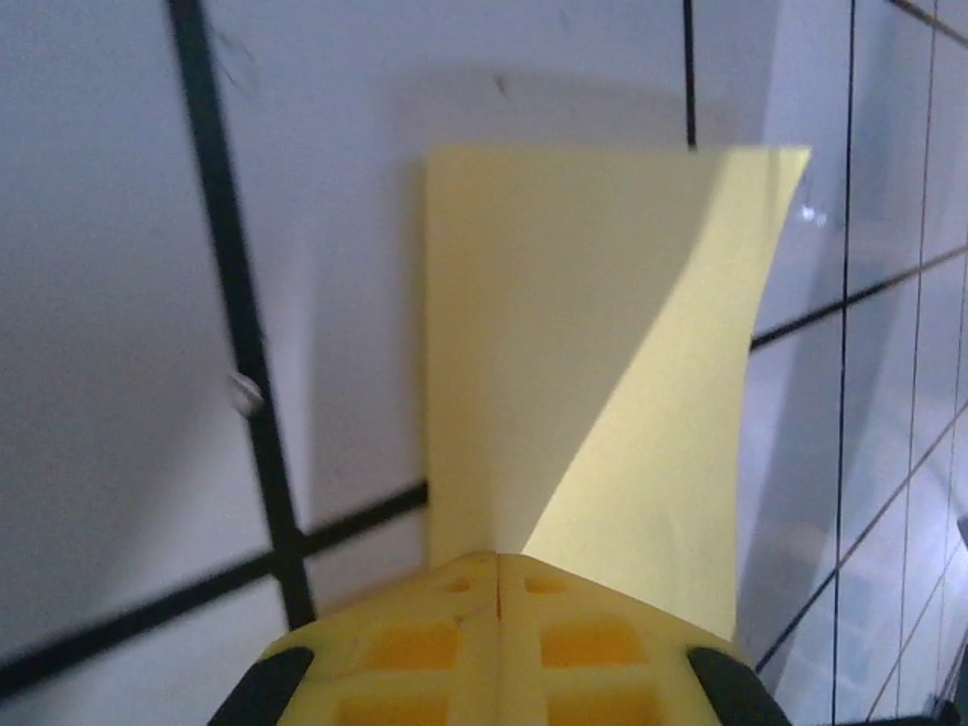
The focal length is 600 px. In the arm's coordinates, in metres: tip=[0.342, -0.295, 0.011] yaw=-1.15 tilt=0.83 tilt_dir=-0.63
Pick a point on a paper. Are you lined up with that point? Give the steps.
Paper: pixel (605, 335)
Going straight down, the gripper lands at: (479, 579)
Gap right in the image ≈ 0.028 m
Gap up in the image ≈ 0.039 m
Image right, in the arm's axes = (cos(yaw), sin(yaw)) = (cos(-1.15), sin(-1.15)) = (0.408, -0.913)
Image up, in the arm's axes = (-sin(yaw), cos(yaw)) = (0.913, 0.408)
Move = gap right × image right + gap up × image up = 0.028 × (0.408, -0.913) + 0.039 × (0.913, 0.408) = (0.047, -0.010) m
Goal = tip + move = (0.342, -0.295) + (0.047, -0.010) = (0.389, -0.305) m
Distance to move = √(0.047² + (-0.010)²) = 0.048 m
Lined up (within 0.02 m)? 0.048 ≥ 0.02, so no
